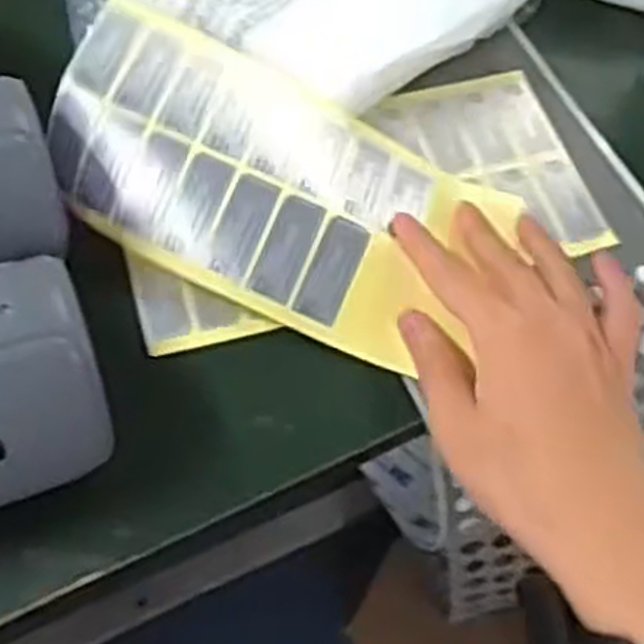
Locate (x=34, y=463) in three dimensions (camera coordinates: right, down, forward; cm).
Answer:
(-10.1, 4.9, 36.5)

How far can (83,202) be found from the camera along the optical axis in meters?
0.435

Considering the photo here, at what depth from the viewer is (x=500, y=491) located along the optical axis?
371mm

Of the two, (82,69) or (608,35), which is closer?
(82,69)

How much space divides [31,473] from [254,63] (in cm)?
20.6

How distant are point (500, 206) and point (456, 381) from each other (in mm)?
103

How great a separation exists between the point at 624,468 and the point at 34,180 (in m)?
0.238

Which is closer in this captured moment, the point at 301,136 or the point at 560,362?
the point at 560,362

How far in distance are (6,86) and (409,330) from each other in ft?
0.630

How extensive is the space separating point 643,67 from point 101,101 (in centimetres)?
27.6

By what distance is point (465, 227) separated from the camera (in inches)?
17.91

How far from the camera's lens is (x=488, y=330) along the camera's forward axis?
38.8cm

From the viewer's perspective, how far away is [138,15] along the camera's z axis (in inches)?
17.38

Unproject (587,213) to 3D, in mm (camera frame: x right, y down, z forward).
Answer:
(119, -50, 475)

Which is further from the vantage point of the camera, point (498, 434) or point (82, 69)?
point (82, 69)

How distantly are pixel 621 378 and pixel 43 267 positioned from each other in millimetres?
219

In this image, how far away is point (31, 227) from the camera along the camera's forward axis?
40.1cm

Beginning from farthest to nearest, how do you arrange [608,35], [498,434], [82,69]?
[608,35] → [82,69] → [498,434]

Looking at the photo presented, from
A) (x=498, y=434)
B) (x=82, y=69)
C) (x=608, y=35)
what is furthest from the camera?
(x=608, y=35)

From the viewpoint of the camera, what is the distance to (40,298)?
13.87 inches

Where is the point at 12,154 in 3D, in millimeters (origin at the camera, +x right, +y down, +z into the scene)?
(-121, -65, 390)

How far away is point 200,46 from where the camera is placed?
44.9cm

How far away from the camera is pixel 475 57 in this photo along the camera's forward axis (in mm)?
513
